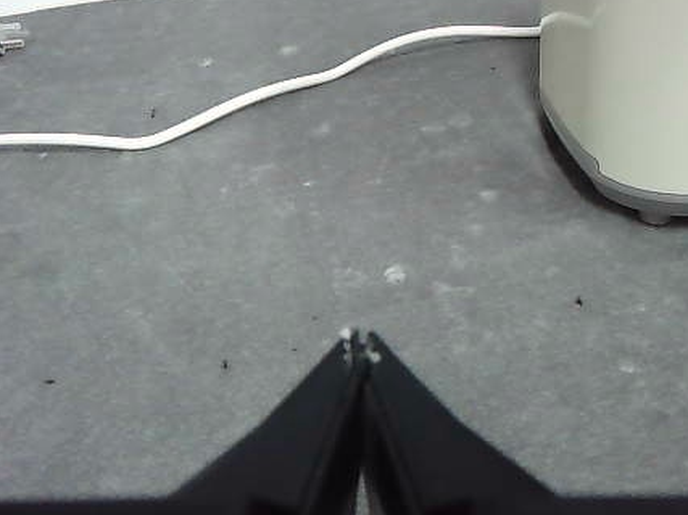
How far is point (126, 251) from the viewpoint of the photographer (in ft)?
1.210

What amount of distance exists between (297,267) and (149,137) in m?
0.176

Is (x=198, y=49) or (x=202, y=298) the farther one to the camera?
(x=198, y=49)

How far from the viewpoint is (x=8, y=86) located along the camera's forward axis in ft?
1.872

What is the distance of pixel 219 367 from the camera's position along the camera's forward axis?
296 mm

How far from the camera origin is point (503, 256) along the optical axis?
325 millimetres

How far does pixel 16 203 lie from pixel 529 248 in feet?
0.942

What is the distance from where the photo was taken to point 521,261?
320 mm

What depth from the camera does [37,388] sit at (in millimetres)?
302

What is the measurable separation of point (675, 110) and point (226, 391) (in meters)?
0.207

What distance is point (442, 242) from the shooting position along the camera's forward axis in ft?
1.111

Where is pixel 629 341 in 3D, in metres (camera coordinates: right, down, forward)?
(0.107, 0.032, 0.276)

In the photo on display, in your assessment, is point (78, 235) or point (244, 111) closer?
point (78, 235)

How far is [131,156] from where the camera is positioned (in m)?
0.449

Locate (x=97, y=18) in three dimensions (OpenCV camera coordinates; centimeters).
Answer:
(-23.0, -22.4, 67.7)

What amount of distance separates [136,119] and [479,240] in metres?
0.269

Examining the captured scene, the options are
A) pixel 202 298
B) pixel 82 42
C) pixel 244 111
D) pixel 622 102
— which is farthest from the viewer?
pixel 82 42

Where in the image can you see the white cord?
(208, 116)
